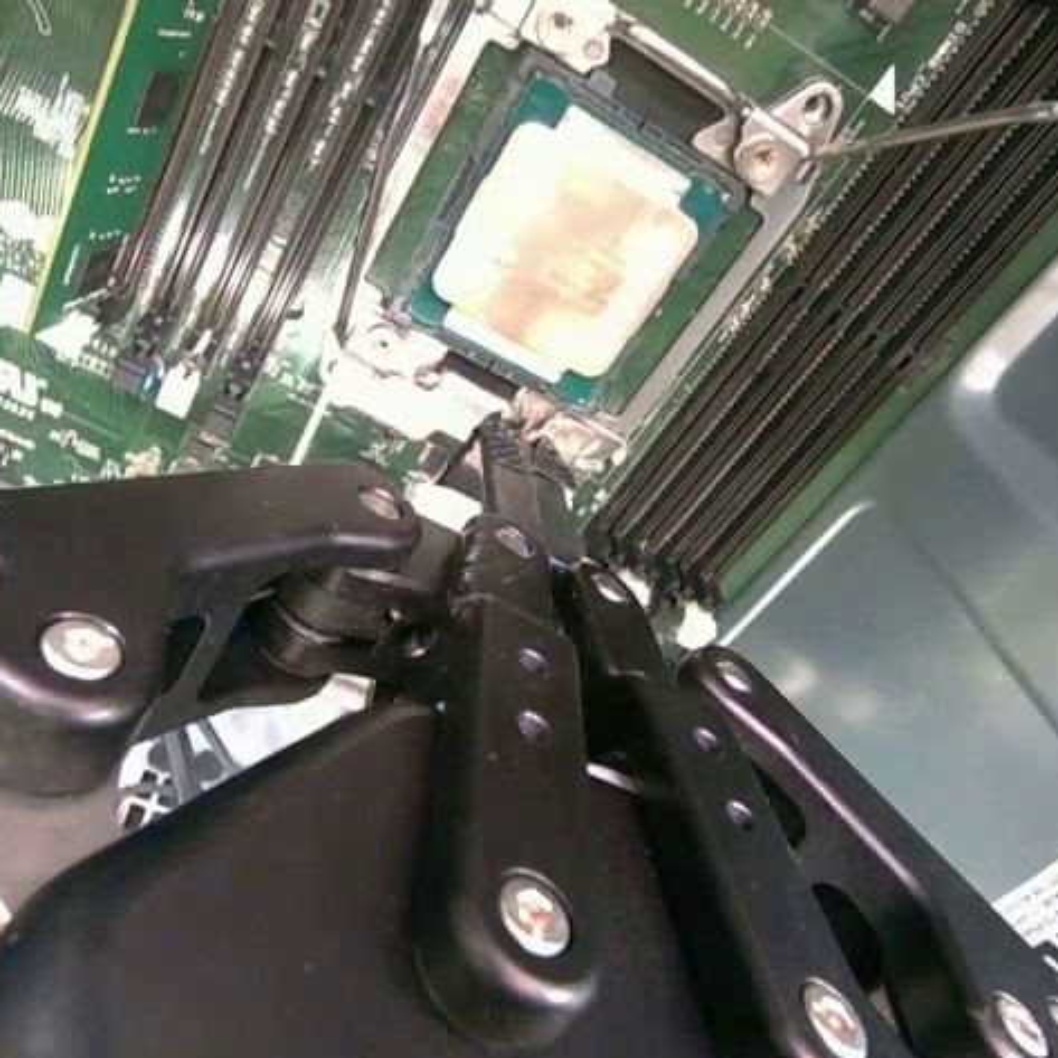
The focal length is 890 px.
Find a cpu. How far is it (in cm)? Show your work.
Position in the image: (564, 235)
Opposite edges: (508, 359), (628, 139)
Apparent size = √((628 − 508)² + (359 − 139)²) = 251 px
True size ≈ 4.9 cm
Depth = focal length × true size / apparent size = 890 × 4.9 / 251 = 17.4 cm
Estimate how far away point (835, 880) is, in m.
0.099
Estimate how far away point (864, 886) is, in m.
0.097
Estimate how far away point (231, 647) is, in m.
0.107
